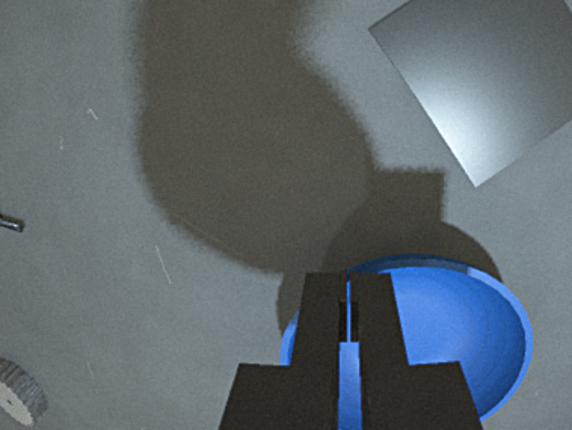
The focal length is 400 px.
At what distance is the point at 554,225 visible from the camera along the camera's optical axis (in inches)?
5.54

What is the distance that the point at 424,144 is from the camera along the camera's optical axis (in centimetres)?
14.2

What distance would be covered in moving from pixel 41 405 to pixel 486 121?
36.5cm

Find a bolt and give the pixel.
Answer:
(0, 221)

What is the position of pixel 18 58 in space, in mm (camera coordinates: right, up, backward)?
(-146, 76, -168)

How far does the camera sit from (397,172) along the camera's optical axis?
0.148m

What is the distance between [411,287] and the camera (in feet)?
0.523

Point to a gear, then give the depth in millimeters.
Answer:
[17,393], 243 millimeters

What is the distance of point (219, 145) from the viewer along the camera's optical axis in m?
0.159

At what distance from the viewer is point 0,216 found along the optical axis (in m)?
0.205

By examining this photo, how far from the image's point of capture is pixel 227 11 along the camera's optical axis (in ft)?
0.458

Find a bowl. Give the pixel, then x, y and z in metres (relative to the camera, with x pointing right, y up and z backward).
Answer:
(442, 331), at (0.069, -0.054, -0.164)

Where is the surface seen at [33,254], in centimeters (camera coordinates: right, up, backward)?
(-15.4, -2.7, -20.9)

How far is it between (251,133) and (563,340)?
0.592ft

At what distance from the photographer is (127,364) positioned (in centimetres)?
22.1

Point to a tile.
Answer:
(494, 58)

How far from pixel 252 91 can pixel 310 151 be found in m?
0.033
